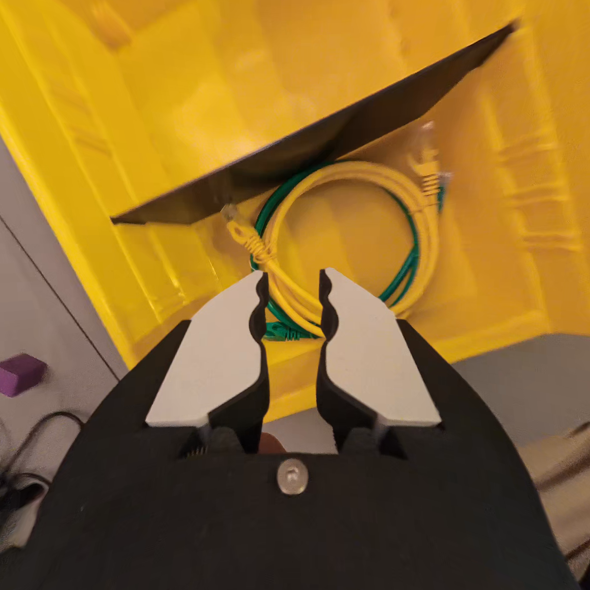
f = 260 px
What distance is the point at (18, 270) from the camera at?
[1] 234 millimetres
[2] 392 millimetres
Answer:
1
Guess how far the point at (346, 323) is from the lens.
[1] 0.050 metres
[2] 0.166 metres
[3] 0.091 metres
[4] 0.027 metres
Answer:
3
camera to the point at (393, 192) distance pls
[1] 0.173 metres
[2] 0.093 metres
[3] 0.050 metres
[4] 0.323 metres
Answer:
1
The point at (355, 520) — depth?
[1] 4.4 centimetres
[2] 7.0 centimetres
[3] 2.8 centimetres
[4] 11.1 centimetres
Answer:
1
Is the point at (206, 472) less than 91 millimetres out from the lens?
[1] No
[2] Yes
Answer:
2
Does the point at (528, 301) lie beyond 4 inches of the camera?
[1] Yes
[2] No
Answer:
1
